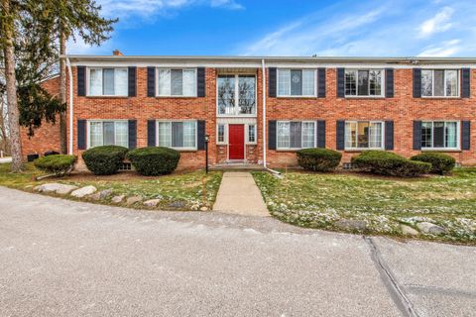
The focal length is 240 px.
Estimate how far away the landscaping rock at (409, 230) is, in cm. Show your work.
Opposite edges: (401, 228), (419, 233)
True span: about 34.0 cm
Span in the image = sqrt((419 - 401)^2 + (233 - 228)^2) = 19 px
Depth = focal length * true span / span in the image = 240 * 34.0 / 19 = 429.5 cm
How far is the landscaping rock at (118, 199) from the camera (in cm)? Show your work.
Opposite edges: (111, 200), (124, 198)
True span: about 36.2 cm
Span in the image = sqrt((124 - 111)^2 + (200 - 198)^2) = 13 px
Depth = focal length * true span / span in the image = 240 * 36.2 / 13 = 668.3 cm
